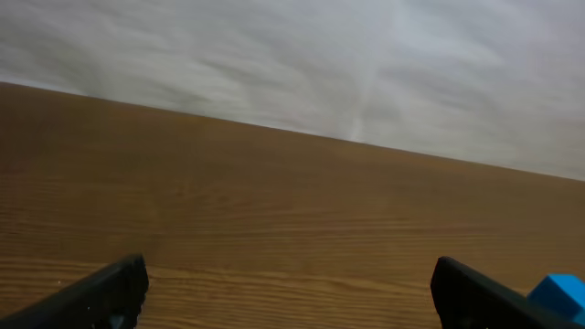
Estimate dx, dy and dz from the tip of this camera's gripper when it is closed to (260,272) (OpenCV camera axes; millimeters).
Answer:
(-27, 77, 213)

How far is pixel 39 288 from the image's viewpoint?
0.25m

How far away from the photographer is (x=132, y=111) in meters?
0.56

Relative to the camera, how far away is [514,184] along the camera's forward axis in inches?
27.06

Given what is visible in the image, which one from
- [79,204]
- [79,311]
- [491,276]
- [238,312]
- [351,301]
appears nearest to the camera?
[79,311]

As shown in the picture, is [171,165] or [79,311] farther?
[171,165]

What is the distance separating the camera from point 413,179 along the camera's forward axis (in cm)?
58.4

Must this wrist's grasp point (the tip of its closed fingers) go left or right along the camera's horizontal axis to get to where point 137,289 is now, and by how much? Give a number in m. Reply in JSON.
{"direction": "left", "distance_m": 0.048}

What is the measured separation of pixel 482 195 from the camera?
23.54 inches

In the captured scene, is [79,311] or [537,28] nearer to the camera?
[79,311]

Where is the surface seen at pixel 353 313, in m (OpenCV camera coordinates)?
(0.067, 0.147, 0.293)

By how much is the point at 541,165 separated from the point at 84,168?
3.372ft

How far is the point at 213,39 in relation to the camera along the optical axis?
0.54 metres

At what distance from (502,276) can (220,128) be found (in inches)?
20.12

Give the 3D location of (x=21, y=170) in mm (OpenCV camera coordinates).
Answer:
(-323, 6, 359)

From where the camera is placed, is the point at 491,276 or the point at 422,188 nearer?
the point at 491,276

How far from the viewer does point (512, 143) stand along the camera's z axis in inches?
28.93

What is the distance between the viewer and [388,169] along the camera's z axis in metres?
0.60

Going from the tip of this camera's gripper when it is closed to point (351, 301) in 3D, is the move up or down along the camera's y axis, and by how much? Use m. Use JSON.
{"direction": "down", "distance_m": 0.104}

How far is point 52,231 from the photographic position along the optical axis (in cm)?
29.5

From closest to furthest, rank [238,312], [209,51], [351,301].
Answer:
[238,312] → [351,301] → [209,51]

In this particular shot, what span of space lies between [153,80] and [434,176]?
1.972ft

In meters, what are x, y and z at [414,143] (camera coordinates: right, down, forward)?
(0.307, -0.053, 0.707)

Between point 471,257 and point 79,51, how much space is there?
72.4 centimetres

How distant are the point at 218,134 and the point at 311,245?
29.6 centimetres

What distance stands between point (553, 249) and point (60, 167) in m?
0.75

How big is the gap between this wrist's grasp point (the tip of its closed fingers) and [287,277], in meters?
0.23
